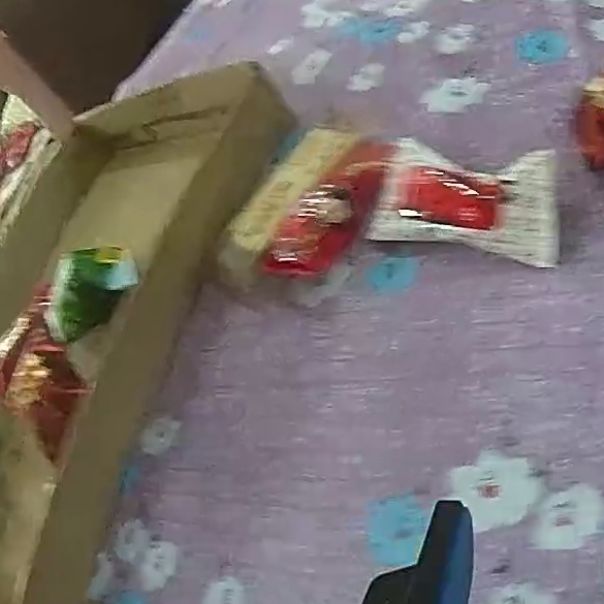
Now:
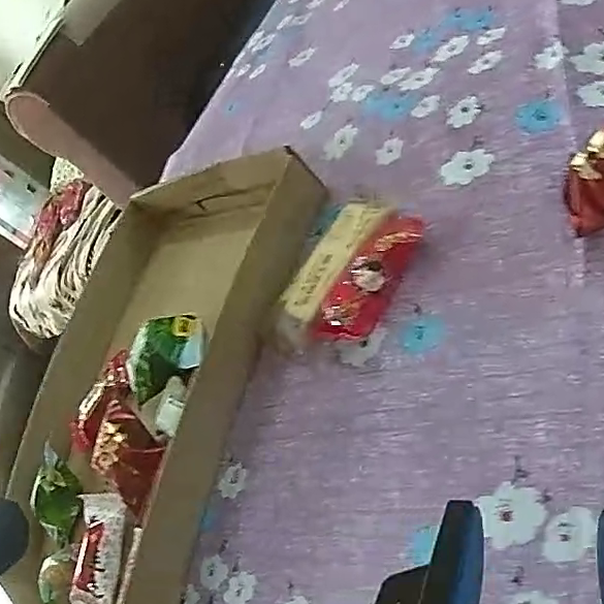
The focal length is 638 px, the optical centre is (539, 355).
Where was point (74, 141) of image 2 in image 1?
[28, 78]
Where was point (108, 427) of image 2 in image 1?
[29, 360]
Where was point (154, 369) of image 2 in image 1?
[83, 299]
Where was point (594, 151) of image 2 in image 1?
out of view
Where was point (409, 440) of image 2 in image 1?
[371, 395]
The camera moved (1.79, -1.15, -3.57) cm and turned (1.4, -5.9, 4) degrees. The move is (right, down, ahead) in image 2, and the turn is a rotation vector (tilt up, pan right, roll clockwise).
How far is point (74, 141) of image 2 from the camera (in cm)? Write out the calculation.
In image 1: (28, 78)
Lens distortion: too large to triangulate
Depth ≈ 103.8 cm
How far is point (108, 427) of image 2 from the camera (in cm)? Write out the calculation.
In image 1: (29, 360)
Lens distortion: too large to triangulate
Depth ≈ 28.0 cm
